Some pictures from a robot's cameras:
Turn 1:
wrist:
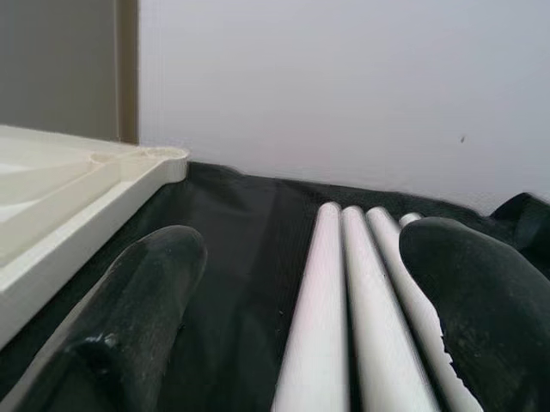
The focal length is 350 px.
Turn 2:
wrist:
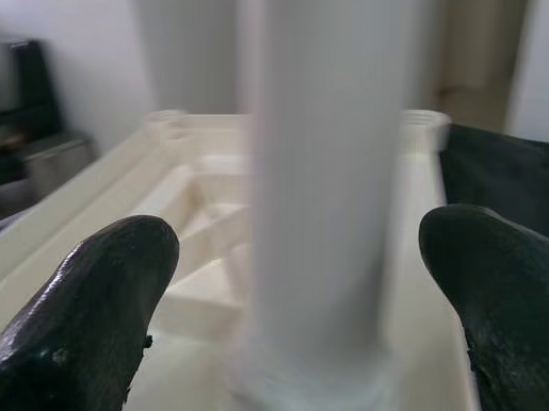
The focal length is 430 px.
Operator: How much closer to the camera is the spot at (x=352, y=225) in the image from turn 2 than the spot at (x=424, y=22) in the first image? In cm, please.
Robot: 36.3 cm
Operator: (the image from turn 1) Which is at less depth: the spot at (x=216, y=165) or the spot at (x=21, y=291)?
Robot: The spot at (x=21, y=291)
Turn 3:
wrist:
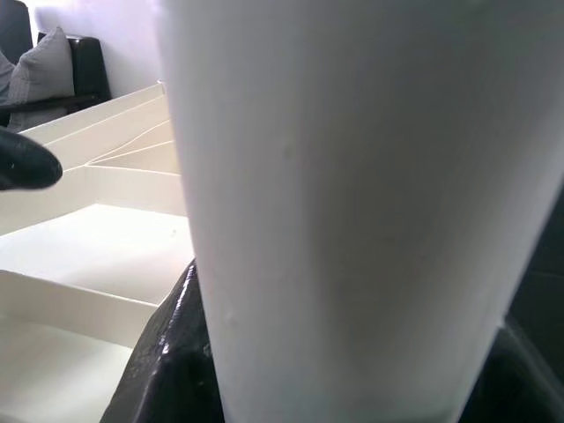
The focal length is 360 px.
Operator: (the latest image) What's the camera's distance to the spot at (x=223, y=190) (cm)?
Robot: About 5.4 cm
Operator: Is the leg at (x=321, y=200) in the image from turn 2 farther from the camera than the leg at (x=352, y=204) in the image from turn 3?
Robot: Yes
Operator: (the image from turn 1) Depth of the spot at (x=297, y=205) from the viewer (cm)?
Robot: About 45.5 cm
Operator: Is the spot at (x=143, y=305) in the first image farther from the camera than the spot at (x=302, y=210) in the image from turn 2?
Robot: No
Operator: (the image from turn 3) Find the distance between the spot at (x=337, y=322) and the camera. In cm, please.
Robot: About 5.6 cm
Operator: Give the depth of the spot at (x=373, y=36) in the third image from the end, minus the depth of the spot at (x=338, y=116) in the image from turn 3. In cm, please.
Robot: 42.0 cm
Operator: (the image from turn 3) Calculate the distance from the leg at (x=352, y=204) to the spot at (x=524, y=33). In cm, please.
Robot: About 2.7 cm
